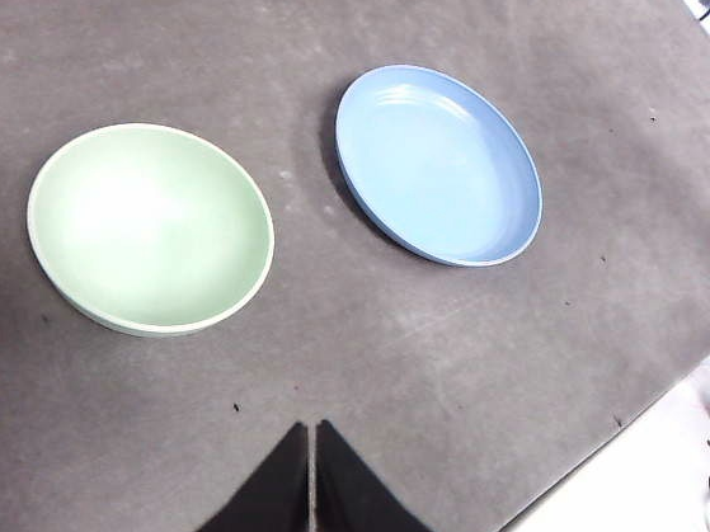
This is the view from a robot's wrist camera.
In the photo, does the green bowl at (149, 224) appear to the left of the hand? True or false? True.
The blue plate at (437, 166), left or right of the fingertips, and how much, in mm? Right 110 mm.
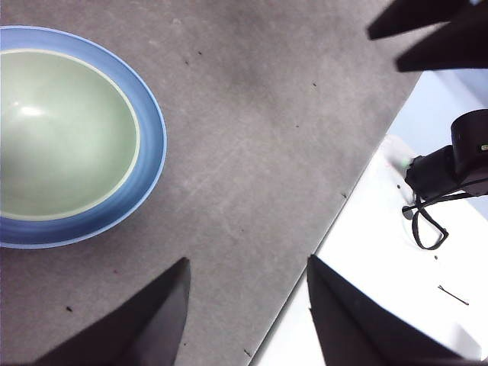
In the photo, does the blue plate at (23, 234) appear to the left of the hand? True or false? True.
